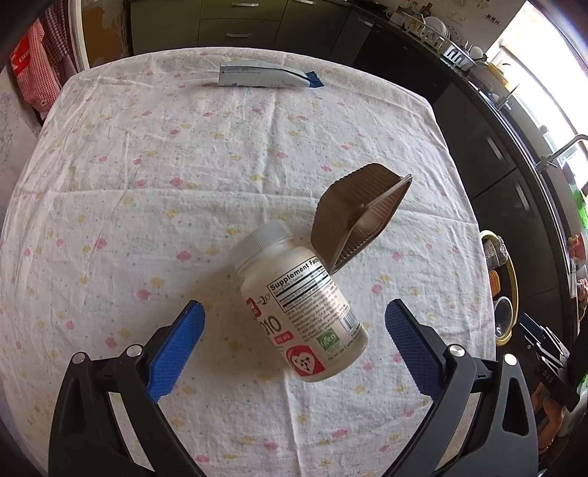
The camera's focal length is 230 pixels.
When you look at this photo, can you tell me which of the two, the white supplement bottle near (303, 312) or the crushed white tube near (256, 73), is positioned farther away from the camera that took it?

the crushed white tube

